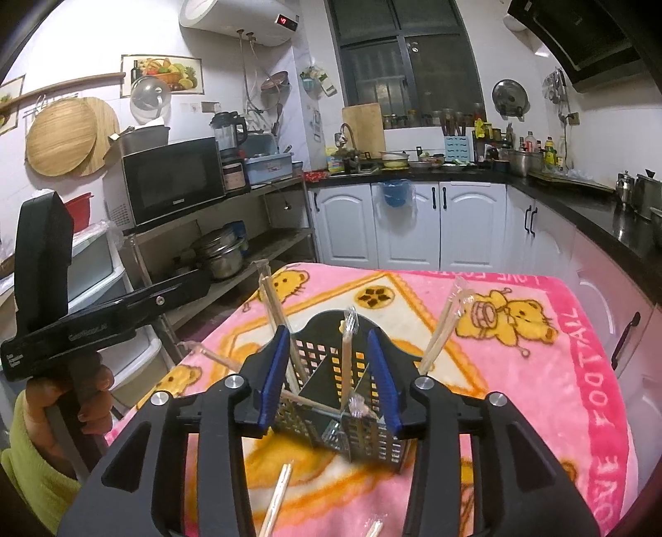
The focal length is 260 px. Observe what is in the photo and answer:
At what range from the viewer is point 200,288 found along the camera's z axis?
0.508 feet

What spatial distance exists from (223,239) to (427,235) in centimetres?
114.2

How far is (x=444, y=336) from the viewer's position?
0.184 m

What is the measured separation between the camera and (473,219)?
1275 millimetres

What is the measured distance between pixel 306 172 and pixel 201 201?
0.987 meters

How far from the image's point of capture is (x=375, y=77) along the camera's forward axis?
5.548 feet

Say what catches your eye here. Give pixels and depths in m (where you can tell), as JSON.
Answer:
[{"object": "dark perforated utensil caddy", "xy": [323, 384], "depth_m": 0.261}, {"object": "wrapped plastic fork", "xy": [346, 351]}, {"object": "pink bear-print blanket", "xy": [517, 372], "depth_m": 0.281}]

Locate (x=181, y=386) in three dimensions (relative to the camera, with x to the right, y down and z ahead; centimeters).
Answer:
(-26.7, 20.9, 37.0)

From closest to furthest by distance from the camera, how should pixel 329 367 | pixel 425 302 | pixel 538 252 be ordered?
1. pixel 329 367
2. pixel 425 302
3. pixel 538 252

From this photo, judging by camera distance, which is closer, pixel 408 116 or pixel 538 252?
pixel 538 252

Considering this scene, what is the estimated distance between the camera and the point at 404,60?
1475 mm

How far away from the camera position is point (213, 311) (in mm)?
1083

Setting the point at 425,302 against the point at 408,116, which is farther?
the point at 408,116

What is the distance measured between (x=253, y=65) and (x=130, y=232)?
160.6 centimetres

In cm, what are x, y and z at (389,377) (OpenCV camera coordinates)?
(2.1, 3.6, 8.0)

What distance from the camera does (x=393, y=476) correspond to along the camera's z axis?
20.5 cm

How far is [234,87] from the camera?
1.333m

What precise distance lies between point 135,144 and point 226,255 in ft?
2.091
